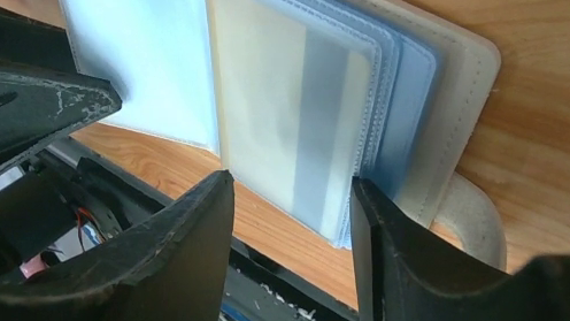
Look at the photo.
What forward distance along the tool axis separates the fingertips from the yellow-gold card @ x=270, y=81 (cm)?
2.1 cm

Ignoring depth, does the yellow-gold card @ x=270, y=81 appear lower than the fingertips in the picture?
No

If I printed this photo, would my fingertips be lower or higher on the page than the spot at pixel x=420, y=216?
Higher

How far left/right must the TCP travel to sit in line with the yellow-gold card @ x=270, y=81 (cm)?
Left by 0.6 cm

